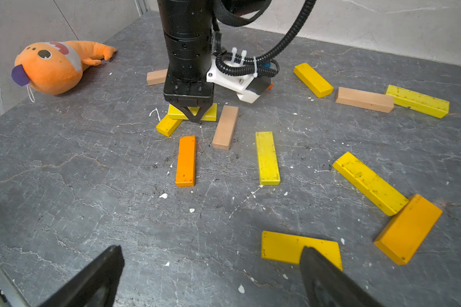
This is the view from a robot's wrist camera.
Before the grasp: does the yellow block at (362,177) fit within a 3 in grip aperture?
yep
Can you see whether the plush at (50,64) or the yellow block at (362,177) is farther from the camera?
the plush
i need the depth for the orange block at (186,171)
11.8 in
